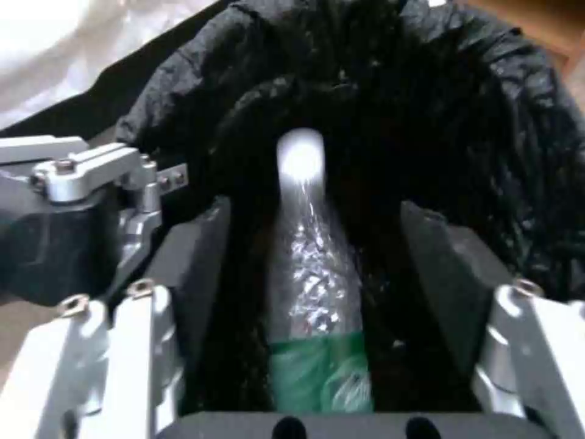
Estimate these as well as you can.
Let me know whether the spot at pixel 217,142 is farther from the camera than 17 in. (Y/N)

N.

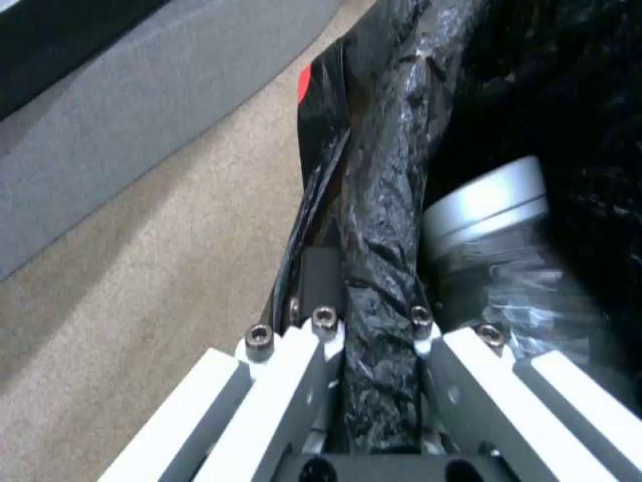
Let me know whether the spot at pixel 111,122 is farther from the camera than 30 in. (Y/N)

N.

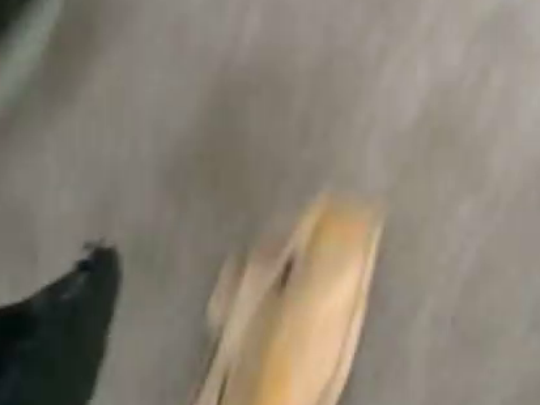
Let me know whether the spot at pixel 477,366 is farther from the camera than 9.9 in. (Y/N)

Y.

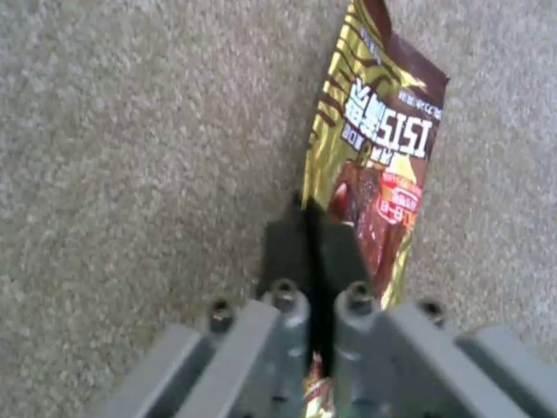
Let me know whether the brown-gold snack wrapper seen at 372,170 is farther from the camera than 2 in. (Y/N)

Y.

